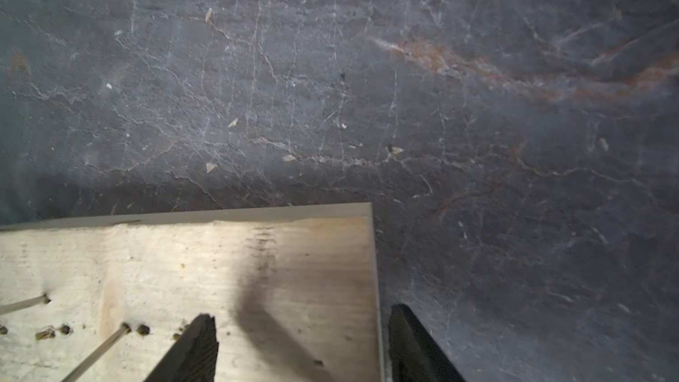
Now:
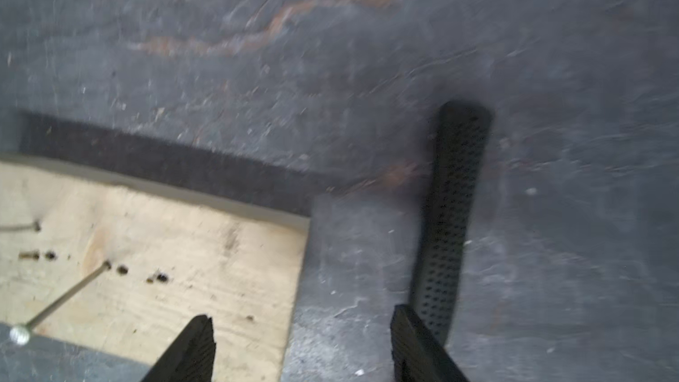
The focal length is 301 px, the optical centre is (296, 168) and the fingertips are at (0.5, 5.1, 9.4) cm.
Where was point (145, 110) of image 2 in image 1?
[373, 142]
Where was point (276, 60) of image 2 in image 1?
[629, 136]
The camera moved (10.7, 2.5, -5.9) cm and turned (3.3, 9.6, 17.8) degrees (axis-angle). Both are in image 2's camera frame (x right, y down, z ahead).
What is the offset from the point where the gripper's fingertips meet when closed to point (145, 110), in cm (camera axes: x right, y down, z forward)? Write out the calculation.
Same point in image 1: (373, 142)
Lens distortion: small
With the camera's turn undone = (373, 142) rotated by (-3.3, -9.6, -17.8) degrees = (313, 146)
Disparity in x = 313 - 145 = 168 px
Pixels from centre = 313 - 296 = 17 px
Depth = (focal length · move right - pixels from centre · move ahead) / disparity = (301 · 10.7 - 17 · (-5.9)) / 168 = (3220.7 - (-100.3)) / 168 = 3321 / 168 = 19.8 cm
Right of the camera ≈ -10.0 cm
Down from the camera ≈ -3.5 cm
Offset = (right, down, depth) - fingertips = (-10.0, -3.5, 19.8) - (0.5, 5.1, 9.4) = (-10.5, -8.6, 10.4) cm
If I closed now, would that point be between the fingertips? no
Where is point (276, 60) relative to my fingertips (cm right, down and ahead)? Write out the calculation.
Same point in image 1: (629, 136)
Lens distortion: small
With the camera's turn undone = (629, 136) rotated by (-3.3, -9.6, -17.8) degrees = (513, 79)
Disparity in x = 513 - 276 = 237 px
Pixels from centre = 513 - 296 = 217 px
Depth = (focal length · move right - pixels from centre · move ahead) / disparity = (301 · 10.7 - 217 · (-5.9)) / 237 = (3220.7 - (-1280.3)) / 237 = 4501 / 237 = 19.0 cm
Right of the camera ≈ -1.3 cm
Down from the camera ≈ -6.3 cm
Offset = (right, down, depth) - fingertips = (-1.3, -6.3, 19.0) - (0.5, 5.1, 9.4) = (-1.8, -11.4, 9.6) cm
If I closed now, would that point be between the fingertips? no
